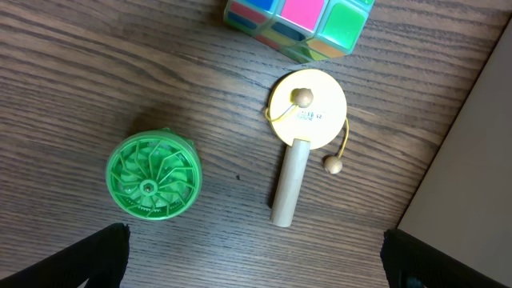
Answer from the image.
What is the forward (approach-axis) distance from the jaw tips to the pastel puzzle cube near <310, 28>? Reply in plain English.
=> To be level with the pastel puzzle cube near <310, 28>, the gripper must still advance 4 cm.
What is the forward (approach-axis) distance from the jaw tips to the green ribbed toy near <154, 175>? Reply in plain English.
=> To be level with the green ribbed toy near <154, 175>, the gripper must still advance 5 cm.
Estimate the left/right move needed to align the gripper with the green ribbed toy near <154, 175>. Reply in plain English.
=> Taken left-right from the claw, the green ribbed toy near <154, 175> is located 6 cm left.
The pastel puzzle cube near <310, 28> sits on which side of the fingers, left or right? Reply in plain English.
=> Aligning the TCP with the pastel puzzle cube near <310, 28> requires a shift to the right.
